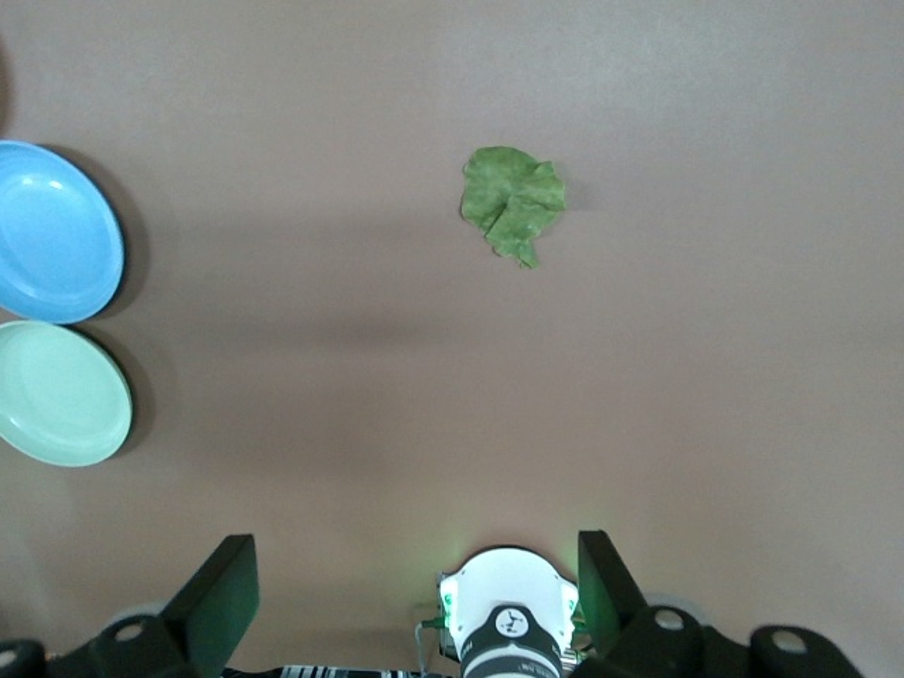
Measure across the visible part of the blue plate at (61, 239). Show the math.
Physical span: about 18.6 cm
Edges: (62, 157), (62, 322)
Span in pixels = 322 - 157 = 165 px
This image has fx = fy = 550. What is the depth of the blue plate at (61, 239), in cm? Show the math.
Distance from the camera = focal length * physical span / span in pixels = 550 * 18.6 / 165 = 62.0 cm
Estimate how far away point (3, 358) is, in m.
0.66
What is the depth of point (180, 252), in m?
0.61
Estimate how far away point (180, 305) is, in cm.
63.2
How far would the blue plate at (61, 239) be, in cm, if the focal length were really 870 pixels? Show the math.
Distance from the camera = focal length * physical span / span in pixels = 870 * 18.6 / 165 = 98.1 cm
